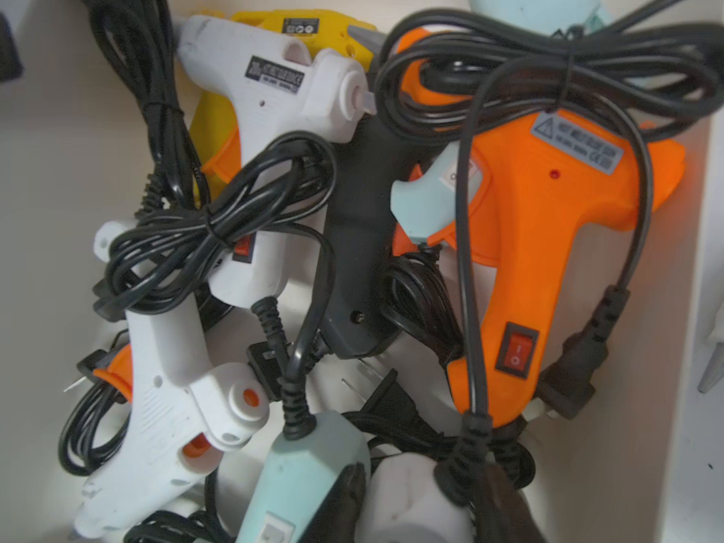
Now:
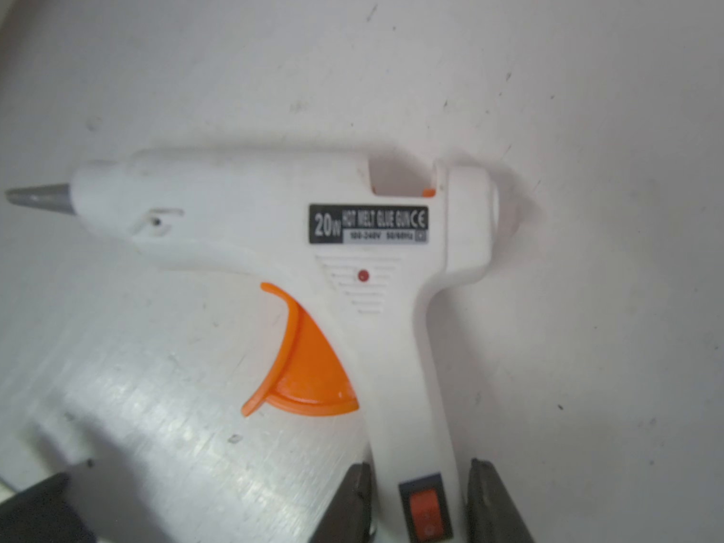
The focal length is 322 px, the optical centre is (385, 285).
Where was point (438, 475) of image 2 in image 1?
moved
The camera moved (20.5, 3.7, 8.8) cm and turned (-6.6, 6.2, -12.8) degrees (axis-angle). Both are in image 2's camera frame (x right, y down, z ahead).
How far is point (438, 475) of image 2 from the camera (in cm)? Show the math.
In image 1: it moved, so can't triangulate
Depth ≈ 7.2 cm
